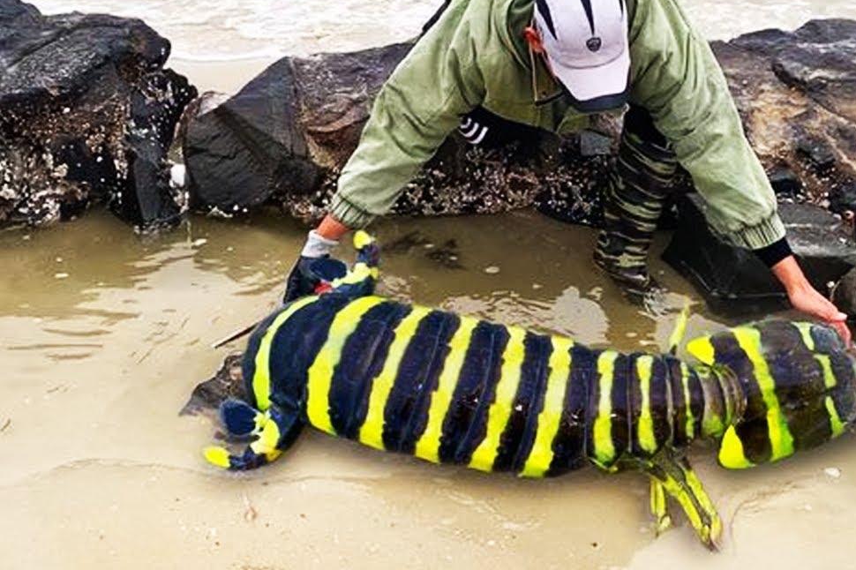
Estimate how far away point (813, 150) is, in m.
4.227
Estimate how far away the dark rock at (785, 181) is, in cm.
414.8
